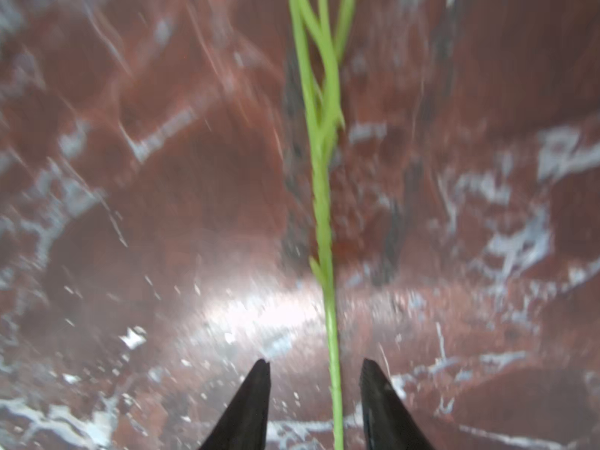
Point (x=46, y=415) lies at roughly 0.16 m from the camera.
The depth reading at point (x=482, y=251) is 0.10 m.
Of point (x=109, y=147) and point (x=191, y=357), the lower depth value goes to point (x=109, y=147).
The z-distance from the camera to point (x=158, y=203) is 0.11 m.
